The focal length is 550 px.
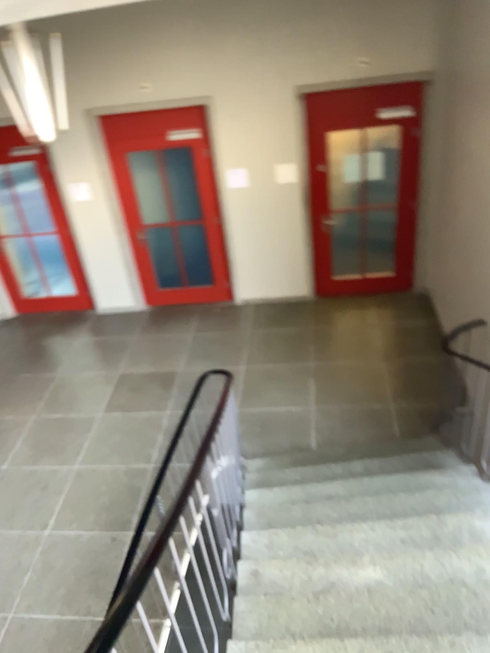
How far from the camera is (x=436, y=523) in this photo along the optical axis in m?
3.17

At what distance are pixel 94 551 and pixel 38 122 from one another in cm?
312

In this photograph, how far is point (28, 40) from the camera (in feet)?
11.6

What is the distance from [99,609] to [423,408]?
3.09 m

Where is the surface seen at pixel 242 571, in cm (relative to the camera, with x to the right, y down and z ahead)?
(-2, 125, 279)

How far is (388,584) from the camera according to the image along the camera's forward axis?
260 centimetres

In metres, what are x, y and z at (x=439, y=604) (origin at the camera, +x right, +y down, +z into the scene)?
(0.85, 1.24, 2.43)

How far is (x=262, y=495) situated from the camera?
375 cm

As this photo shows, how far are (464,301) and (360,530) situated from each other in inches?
98.7

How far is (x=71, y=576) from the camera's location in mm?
3963

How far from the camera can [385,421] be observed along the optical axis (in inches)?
192

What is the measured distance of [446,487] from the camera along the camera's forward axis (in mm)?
3643

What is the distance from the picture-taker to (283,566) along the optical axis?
282 cm

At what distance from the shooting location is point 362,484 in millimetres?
3795

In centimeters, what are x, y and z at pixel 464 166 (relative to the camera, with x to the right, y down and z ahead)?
(191, -139, 480)

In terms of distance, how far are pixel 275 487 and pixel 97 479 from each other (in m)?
1.73
